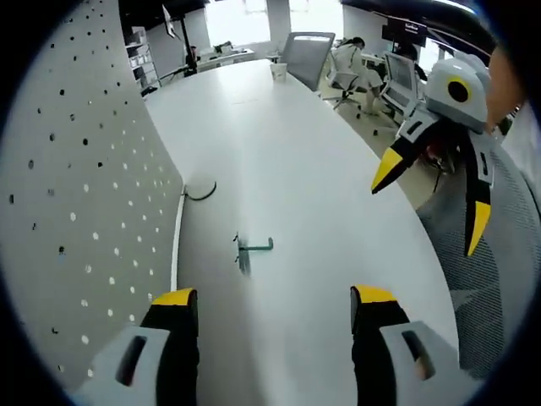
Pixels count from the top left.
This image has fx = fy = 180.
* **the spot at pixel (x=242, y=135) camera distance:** 36.0 cm
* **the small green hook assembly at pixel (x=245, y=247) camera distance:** 20.3 cm
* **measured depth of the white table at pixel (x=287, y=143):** 32.8 cm
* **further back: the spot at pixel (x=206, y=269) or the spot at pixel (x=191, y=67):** the spot at pixel (x=191, y=67)
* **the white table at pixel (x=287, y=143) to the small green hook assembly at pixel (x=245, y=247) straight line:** 21.9 cm
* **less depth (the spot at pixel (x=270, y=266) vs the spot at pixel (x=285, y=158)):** the spot at pixel (x=270, y=266)
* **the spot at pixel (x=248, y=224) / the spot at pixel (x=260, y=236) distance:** 2.4 cm
